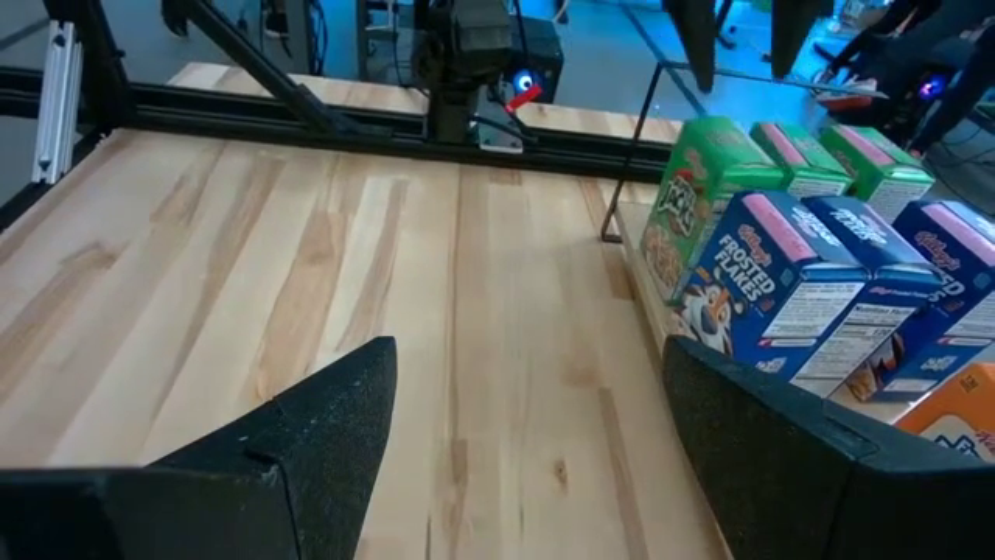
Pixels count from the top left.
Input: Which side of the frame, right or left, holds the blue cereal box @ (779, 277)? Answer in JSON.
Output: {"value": "right"}
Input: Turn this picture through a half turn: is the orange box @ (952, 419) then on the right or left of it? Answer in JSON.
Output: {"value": "left"}
